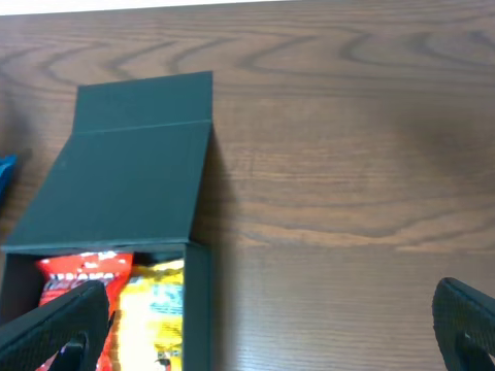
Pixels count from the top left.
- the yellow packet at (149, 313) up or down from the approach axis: down
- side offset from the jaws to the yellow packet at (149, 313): 0.121 m to the left
